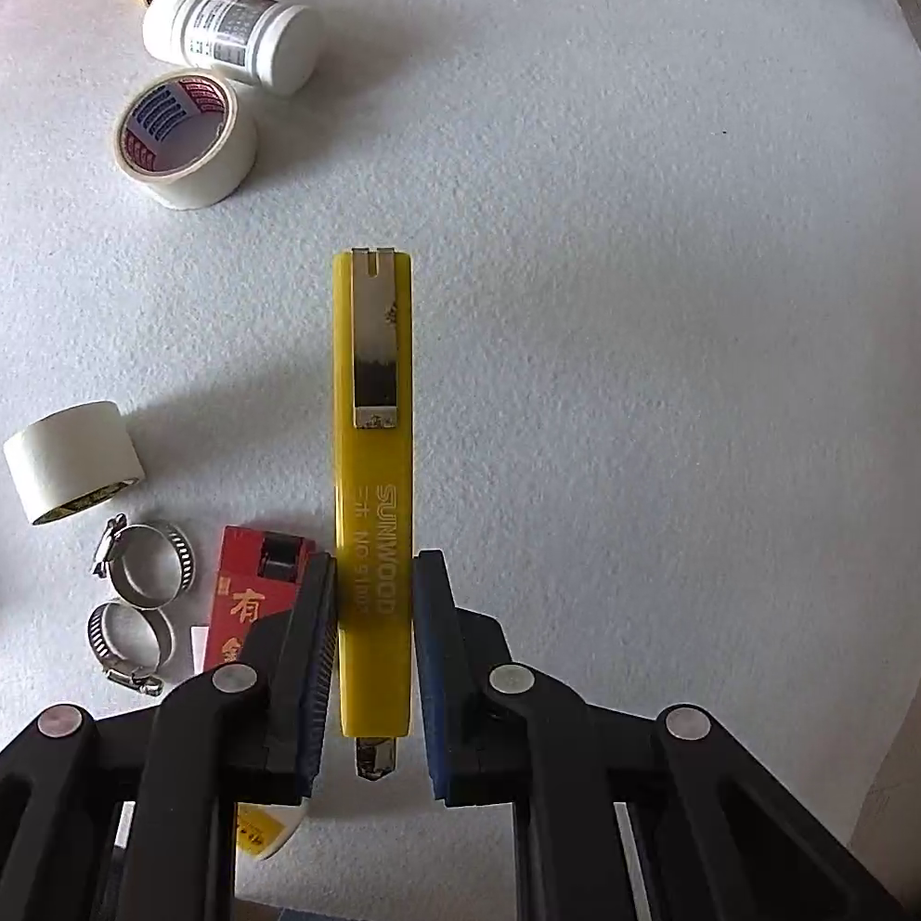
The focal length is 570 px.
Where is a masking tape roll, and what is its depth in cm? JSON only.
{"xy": [186, 136], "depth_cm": 21.3}
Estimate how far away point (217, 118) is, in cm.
21.1
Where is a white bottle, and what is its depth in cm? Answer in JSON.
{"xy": [253, 40], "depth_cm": 17.3}
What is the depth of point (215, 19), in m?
0.173
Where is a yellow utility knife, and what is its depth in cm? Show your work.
Pixel: (371, 282)
Edge pixels: (336, 514), (411, 514)
Size in the image = 411 − 336 = 75 px
Real size ≈ 1.5 cm
Distance from the camera = focal length × real size / size in the image = 570 × 1.5 / 75 = 11.4 cm
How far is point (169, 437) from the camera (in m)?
0.212
